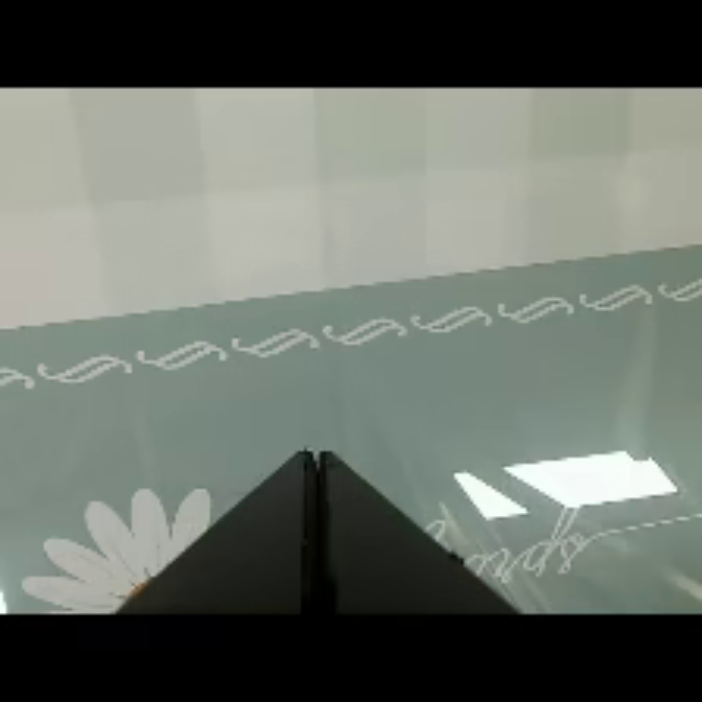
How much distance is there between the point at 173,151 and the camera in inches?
10.14

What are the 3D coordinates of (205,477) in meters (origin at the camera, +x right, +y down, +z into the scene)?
(-0.050, 0.047, 0.306)

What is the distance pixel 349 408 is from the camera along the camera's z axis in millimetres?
308

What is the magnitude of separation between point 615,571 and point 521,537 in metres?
0.059

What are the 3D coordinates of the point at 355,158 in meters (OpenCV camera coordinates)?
(0.010, -0.074, 0.270)

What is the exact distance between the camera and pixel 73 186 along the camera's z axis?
255 mm

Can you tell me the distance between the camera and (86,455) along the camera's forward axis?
0.960 feet

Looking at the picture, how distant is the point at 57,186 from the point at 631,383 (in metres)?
0.247

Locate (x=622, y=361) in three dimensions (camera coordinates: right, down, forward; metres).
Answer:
(0.128, -0.001, 0.326)

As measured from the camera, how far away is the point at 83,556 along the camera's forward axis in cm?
30.8

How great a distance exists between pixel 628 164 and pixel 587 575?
0.642ft

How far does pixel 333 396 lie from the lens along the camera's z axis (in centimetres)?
30.5

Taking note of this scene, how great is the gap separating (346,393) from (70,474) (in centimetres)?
11.3

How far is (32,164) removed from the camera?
9.85 inches

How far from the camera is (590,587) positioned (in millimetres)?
370

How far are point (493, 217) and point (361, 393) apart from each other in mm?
86

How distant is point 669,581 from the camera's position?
379mm

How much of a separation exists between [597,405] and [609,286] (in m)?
0.054
